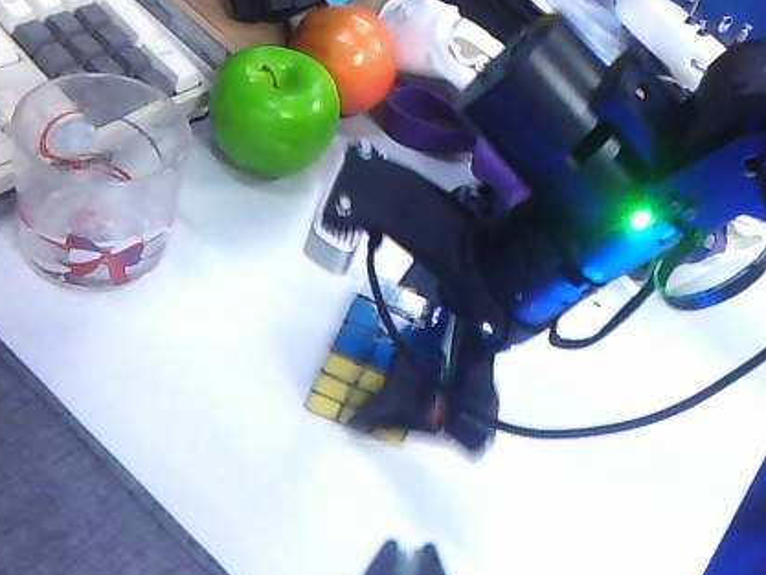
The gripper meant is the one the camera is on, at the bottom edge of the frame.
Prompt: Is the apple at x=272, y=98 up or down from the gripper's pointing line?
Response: down

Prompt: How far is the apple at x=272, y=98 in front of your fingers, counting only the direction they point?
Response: 0.410 metres

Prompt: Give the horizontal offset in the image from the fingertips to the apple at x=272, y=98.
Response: left: 0.125 metres

